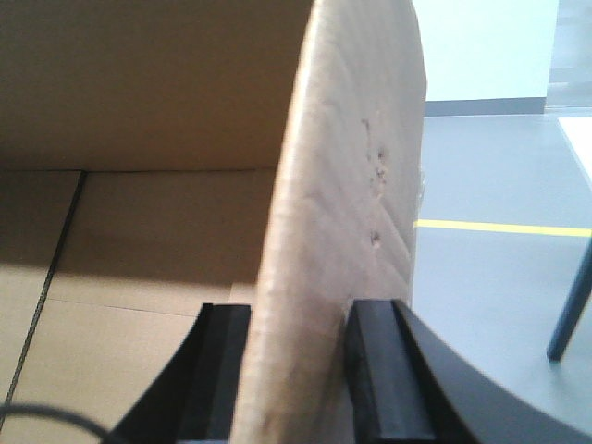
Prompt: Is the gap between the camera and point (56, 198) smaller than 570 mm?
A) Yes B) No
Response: A

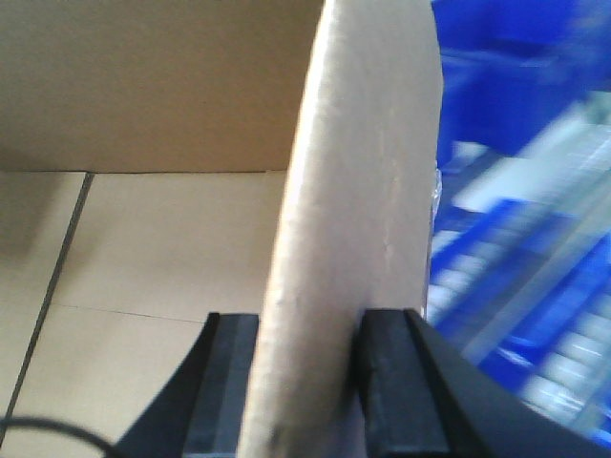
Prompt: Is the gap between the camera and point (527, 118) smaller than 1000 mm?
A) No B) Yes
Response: B

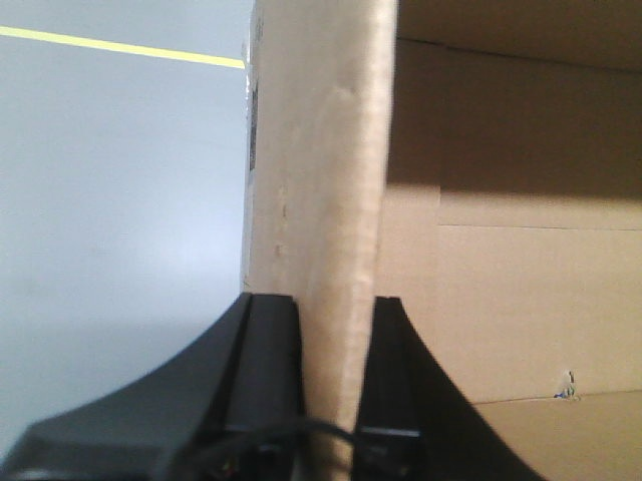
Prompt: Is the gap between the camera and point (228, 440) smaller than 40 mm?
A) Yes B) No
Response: B

